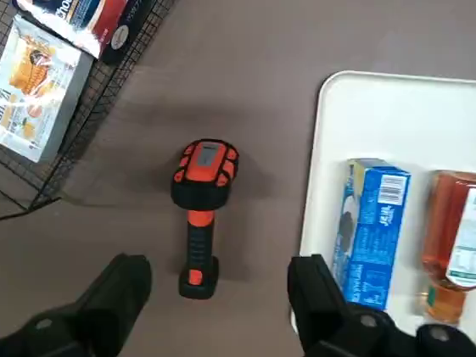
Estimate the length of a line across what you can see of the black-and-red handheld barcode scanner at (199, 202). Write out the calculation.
Physical span ≈ 19.8 cm
Endpoints: (183, 295), (211, 139)
Span in pixels = sqrt((211 - 183)^2 + (295 - 139)^2) = 158 px
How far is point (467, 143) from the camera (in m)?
0.408
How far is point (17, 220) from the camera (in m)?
0.491
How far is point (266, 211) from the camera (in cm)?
45.1
